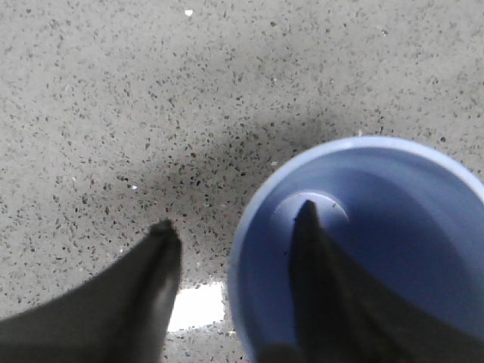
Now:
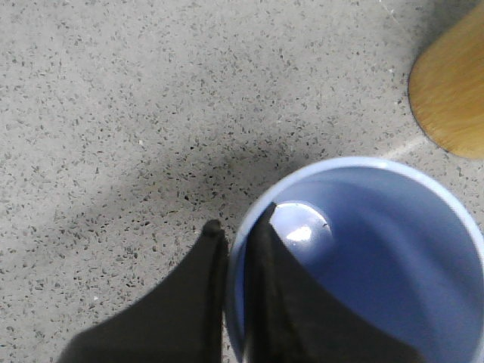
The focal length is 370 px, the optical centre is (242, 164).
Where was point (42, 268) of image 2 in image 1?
[435, 119]
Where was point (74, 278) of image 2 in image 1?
[461, 140]
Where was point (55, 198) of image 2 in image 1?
[463, 60]
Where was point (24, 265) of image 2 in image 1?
[419, 111]
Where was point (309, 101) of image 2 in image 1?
out of view
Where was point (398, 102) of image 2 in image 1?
out of view
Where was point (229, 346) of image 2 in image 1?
out of view
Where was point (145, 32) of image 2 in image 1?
out of view
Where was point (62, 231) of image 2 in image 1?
[462, 93]
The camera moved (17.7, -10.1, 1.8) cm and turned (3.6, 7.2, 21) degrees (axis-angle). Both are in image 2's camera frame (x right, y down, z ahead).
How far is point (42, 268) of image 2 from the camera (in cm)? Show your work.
Same point in image 1: (435, 119)
Lens distortion: small
Corrected for the turn = (435, 119) rotated by (-3.6, -7.2, -21) degrees = (356, 90)
Shift in x = 356 − 42 = 314 px
Pixels from centre = 356 − 242 = 114 px
Depth = (focal length × move right − pixels from centre × move ahead) / shift = (370 × 17.7 − 114 × 1.8) / 314 = (6549 − 205.2) / 314 = 6343.8 / 314 = 20.2 cm
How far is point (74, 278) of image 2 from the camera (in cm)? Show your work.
Same point in image 1: (461, 140)
Lens distortion: small
Corrected for the turn = (461, 140) rotated by (-3.6, -7.2, -21) degrees = (385, 100)
Shift in x = 385 − 74 = 311 px
Pixels from centre = 385 − 242 = 143 px
Depth = (focal length × move right − pixels from centre × move ahead) / shift = (370 × 17.7 − 143 × 1.8) / 311 = (6549 − 257.4) / 311 = 6291.6 / 311 = 20.2 cm
